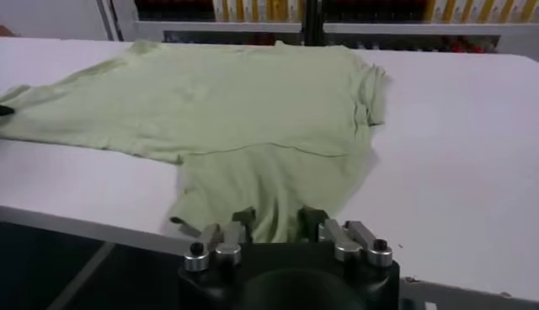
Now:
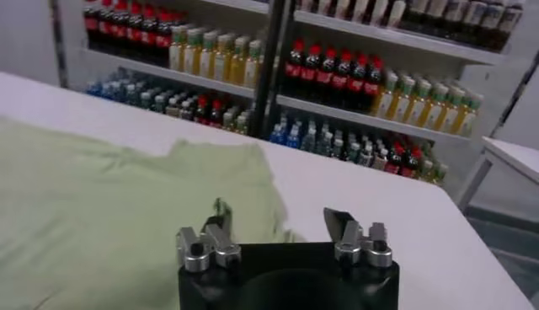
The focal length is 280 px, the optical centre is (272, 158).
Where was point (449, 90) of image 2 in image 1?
out of view
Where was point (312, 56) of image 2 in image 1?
out of view
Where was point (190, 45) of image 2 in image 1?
out of view
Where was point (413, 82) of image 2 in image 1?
out of view
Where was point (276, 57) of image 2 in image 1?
out of view
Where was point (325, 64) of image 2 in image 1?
out of view
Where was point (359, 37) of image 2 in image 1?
out of view
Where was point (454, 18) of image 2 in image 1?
out of view
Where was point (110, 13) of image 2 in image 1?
out of view
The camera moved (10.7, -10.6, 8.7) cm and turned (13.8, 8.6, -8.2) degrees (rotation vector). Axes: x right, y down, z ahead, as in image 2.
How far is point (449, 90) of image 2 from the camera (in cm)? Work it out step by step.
Same point in image 1: out of view, so can't triangulate
Depth ≈ 120.9 cm
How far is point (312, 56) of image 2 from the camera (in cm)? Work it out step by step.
Same point in image 1: out of view, so can't triangulate
Depth ≈ 123.3 cm
